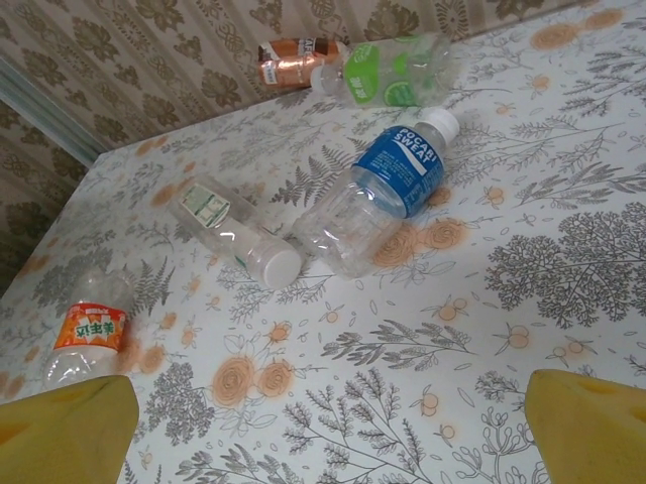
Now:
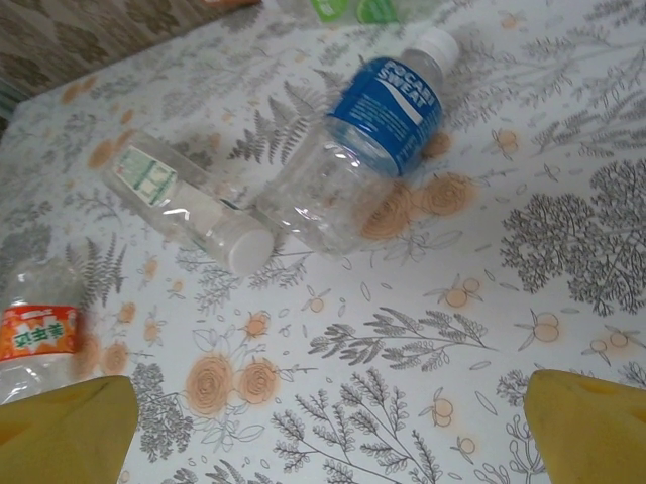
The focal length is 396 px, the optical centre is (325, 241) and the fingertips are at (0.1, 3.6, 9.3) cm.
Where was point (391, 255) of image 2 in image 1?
[397, 279]
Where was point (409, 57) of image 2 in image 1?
[420, 128]
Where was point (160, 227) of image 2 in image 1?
[211, 246]
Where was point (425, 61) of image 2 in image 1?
[433, 132]
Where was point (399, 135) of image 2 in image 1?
[407, 182]
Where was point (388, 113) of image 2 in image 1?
[399, 165]
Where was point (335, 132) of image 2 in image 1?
[358, 177]
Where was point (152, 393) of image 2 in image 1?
[182, 387]
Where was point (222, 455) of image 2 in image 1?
[237, 439]
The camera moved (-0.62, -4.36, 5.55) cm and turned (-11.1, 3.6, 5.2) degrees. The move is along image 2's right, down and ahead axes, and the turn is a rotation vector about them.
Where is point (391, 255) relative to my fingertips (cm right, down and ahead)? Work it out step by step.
In image 1: (397, 279)
Lens distortion: small
Without the rotation = (397, 279) rotated by (11.1, -3.6, -5.2) degrees = (371, 197)
Disparity in y = 197 - 255 = -58 px
Pixels from centre = 197 - 241 = -44 px
Depth = (focal length * move down - pixels from centre * move ahead) / disparity = (396 * (-4.36) - (-44) * 5.55) / (-58) = (-1726.56 - (-244.2)) / (-58) = -1482.36 / (-58) = 25.6 cm
Right of the camera = (x - centre x) * depth / focal length = (391 - 325) * 25.6 / 396 = 4.3 cm
Down from the camera = (y - centre y) * depth / focal length = (255 - 241) * 25.6 / 396 = 0.9 cm
Offset = (right, down, depth) - fingertips = (4.3, 0.9, 25.6) - (0.1, 3.6, 9.3) = (4.2, -2.7, 16.3) cm
Would the fingertips close on that exact spot? no
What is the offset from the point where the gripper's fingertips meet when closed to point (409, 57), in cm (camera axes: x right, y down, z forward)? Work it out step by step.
In image 1: (420, 128)
Lens distortion: small
Without the rotation = (420, 128) rotated by (11.1, -3.6, -5.2) degrees = (386, 33)
Disparity in y = 33 - 57 = -24 px
Pixels from centre = 33 - 241 = -208 px
Depth = (focal length * move down - pixels from centre * move ahead) / disparity = (396 * (-4.36) - (-208) * 5.55) / (-24) = (-1726.56 - (-1154.4)) / (-24) = -572.16 / (-24) = 23.8 cm
Right of the camera ~ 5.0 cm
Down from the camera ~ -11.2 cm
Offset = (right, down, depth) - fingertips = (5.0, -11.2, 23.8) - (0.1, 3.6, 9.3) = (4.9, -14.8, 14.5) cm
Would the fingertips close on that exact spot? no
